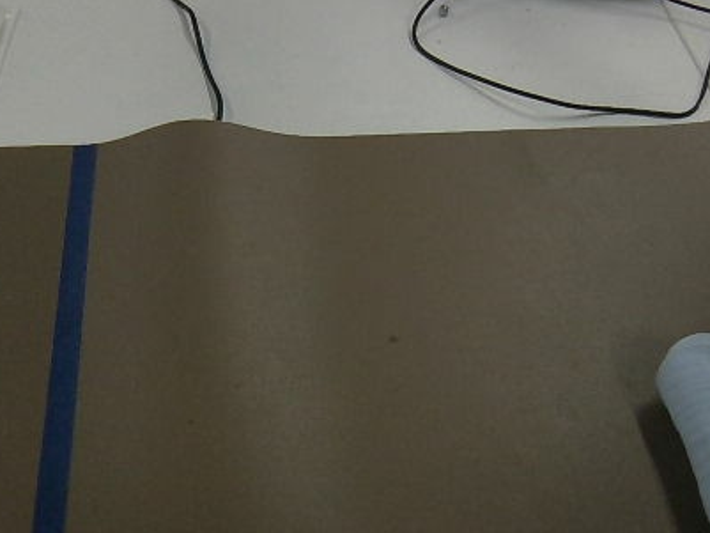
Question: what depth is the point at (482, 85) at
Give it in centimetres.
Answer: 58.6 centimetres

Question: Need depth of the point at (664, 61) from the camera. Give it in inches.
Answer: 24.3 inches

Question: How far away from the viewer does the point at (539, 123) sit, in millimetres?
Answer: 566 millimetres

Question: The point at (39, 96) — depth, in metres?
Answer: 0.548 metres

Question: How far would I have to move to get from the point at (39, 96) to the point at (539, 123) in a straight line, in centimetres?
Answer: 32.8 centimetres

